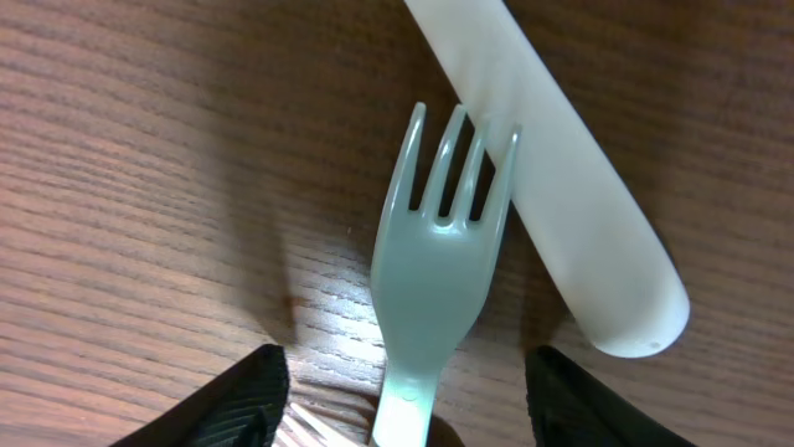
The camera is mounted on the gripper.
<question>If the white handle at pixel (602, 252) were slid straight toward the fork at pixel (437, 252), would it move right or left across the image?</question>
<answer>Left</answer>
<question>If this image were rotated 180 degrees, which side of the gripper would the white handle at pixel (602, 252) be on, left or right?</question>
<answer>Left</answer>
